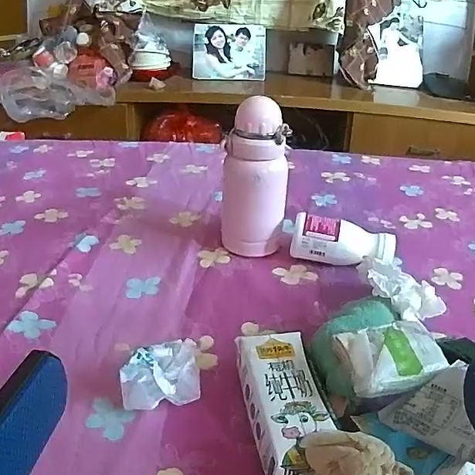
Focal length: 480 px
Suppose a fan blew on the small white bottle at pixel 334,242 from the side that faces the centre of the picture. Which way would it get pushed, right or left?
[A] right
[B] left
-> A
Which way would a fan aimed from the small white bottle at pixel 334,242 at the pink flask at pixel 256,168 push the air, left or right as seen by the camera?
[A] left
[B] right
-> A
